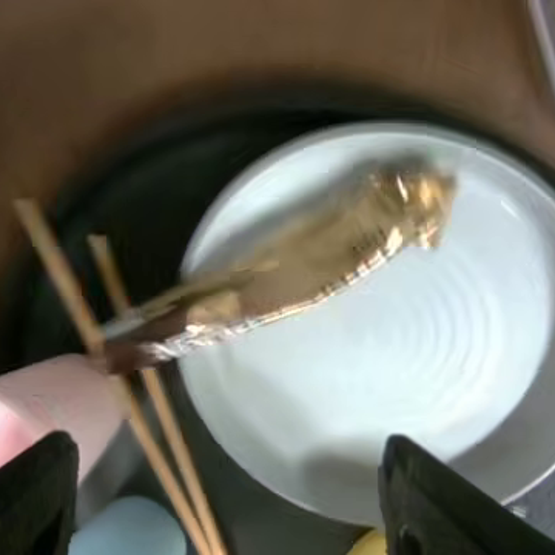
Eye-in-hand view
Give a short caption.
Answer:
A shiny gold wrapper over a white dish, next to two wooden sticks.
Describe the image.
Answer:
A crumpled gold and brown wrapper is seen above a white round dish, beside two thin wooden sticks, a pink object and a light blue object, with dark gripper fingers at the bottom edge.
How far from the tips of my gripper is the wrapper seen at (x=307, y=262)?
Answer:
155 millimeters from the fingertips.
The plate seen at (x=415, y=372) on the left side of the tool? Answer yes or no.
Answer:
no
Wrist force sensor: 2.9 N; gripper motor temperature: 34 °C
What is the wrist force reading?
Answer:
2.9 N
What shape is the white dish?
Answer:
The white dish is round.
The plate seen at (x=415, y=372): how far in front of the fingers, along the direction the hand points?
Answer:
135 millimeters along the approach axis.
